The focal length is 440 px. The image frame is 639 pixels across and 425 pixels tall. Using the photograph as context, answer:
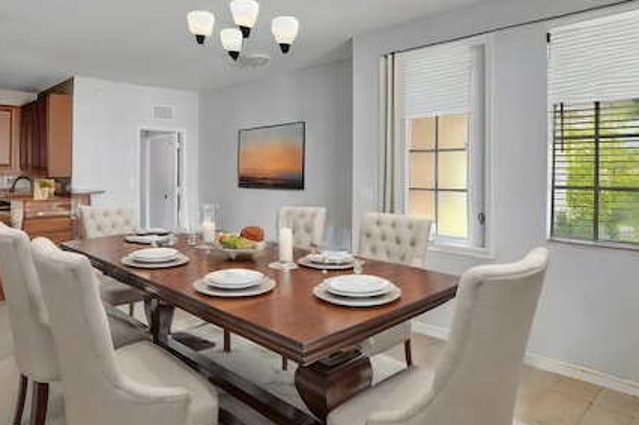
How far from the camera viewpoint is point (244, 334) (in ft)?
4.81

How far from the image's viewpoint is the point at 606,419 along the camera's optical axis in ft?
8.57

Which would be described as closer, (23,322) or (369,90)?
(23,322)

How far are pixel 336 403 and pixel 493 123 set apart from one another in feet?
7.80

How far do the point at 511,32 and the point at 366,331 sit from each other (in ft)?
8.52

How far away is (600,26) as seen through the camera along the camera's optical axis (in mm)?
2879

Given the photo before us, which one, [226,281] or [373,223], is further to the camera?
[373,223]

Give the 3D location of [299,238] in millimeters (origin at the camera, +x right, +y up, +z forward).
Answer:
(-164, -180, 3307)

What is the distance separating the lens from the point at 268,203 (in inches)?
223

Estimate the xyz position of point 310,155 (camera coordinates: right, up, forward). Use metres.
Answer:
(-0.13, 0.69, 5.11)

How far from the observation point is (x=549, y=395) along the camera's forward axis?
2.84 m

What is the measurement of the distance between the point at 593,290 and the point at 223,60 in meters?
3.90

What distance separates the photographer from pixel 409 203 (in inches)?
153

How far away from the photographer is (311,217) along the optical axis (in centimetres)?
330

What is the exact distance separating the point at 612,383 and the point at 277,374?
2.04 metres

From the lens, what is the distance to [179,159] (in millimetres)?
6486

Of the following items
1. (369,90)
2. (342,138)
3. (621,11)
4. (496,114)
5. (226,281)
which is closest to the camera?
(226,281)

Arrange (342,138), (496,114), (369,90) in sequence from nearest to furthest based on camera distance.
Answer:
(496,114) < (369,90) < (342,138)

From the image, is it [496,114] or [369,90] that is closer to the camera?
[496,114]

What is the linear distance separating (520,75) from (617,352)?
1.83 metres

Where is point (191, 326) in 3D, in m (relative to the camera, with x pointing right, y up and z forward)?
(-1.09, -0.95, 3.68)

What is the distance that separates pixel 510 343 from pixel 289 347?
2.06 feet

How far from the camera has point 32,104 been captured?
5664mm
